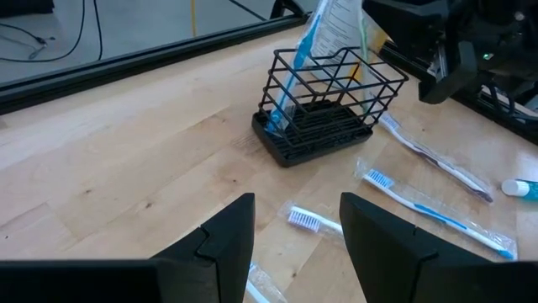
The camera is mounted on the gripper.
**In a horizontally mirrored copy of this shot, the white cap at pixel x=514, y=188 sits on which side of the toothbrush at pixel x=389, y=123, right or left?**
left

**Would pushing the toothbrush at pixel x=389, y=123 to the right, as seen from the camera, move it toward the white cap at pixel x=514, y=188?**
yes

